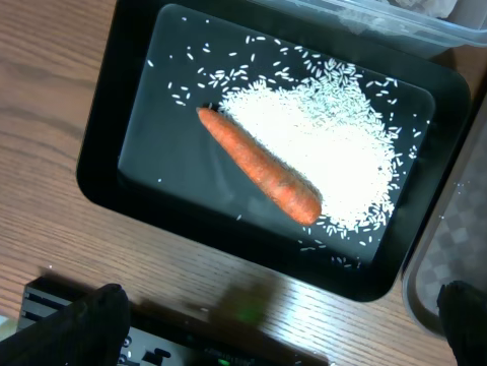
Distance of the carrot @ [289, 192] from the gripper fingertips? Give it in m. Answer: 0.174 m
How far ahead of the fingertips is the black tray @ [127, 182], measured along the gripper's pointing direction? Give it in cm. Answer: 20.4 cm
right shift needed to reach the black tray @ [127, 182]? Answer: no
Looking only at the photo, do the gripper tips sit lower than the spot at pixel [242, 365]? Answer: no
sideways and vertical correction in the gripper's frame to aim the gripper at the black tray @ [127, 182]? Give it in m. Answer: 0.143 m to the left; 0.061 m down
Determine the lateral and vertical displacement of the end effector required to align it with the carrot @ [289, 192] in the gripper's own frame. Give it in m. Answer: 0.007 m to the right; 0.052 m down
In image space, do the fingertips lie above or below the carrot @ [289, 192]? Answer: below
